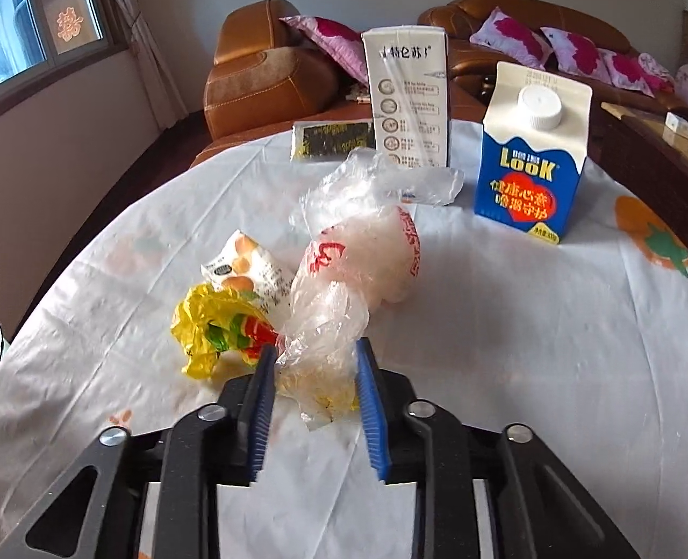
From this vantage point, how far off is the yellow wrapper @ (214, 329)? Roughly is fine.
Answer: 152mm
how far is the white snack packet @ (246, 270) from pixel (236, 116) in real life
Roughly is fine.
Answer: 997mm
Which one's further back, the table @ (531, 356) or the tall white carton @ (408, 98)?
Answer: The tall white carton
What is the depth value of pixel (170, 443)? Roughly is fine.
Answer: 62mm
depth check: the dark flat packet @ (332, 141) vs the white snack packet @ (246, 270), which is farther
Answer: The dark flat packet
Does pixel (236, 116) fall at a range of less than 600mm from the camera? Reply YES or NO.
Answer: NO
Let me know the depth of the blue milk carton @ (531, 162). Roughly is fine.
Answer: 184mm
